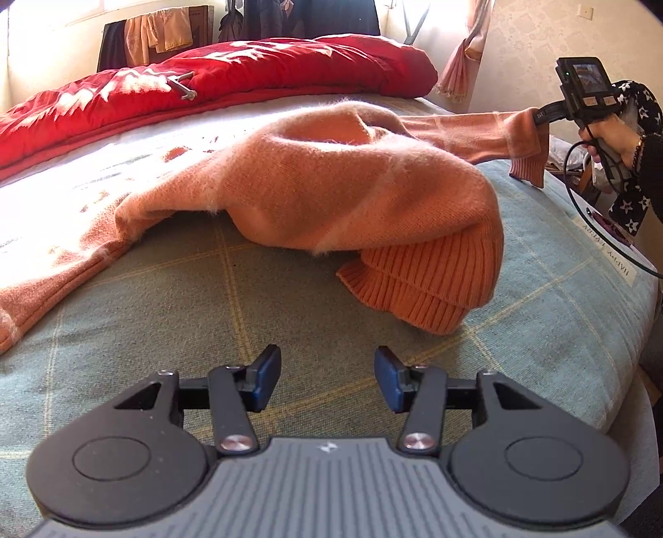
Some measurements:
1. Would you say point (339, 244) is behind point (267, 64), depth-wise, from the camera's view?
no
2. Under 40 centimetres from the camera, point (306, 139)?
yes
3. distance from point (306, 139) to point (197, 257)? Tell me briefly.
~13.4 centimetres
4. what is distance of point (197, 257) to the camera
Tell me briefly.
About 24.5 centimetres from the camera.
